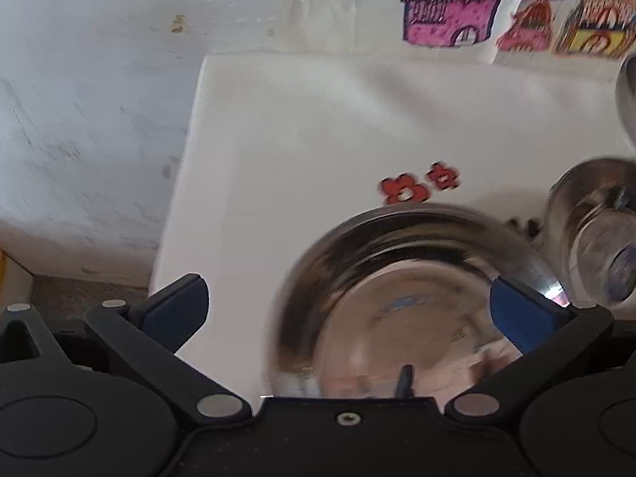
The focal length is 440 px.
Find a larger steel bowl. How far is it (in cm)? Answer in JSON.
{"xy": [388, 292], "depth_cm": 21.6}
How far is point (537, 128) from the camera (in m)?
0.320
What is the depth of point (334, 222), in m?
0.268
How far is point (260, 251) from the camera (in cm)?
25.4
